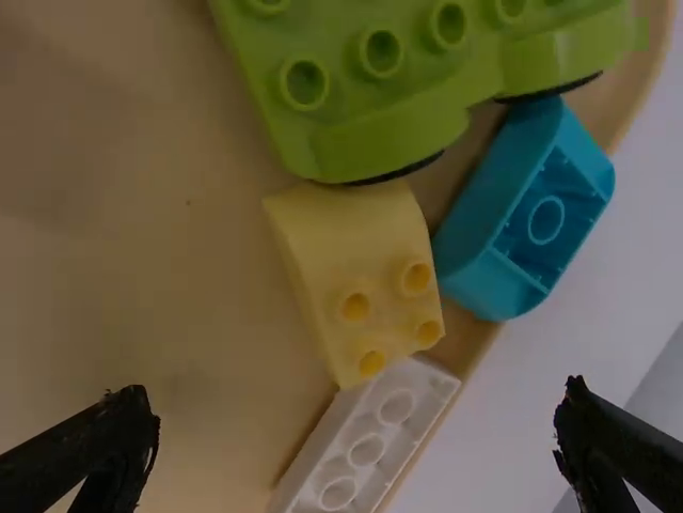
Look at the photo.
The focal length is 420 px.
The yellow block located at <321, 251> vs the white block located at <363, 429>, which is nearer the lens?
The yellow block
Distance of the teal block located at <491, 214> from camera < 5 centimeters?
No
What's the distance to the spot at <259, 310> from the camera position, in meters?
About 0.109 meters
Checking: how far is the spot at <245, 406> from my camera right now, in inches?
About 4.6 inches
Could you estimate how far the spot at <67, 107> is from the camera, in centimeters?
About 7.9 centimeters
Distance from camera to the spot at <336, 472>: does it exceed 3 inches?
Yes
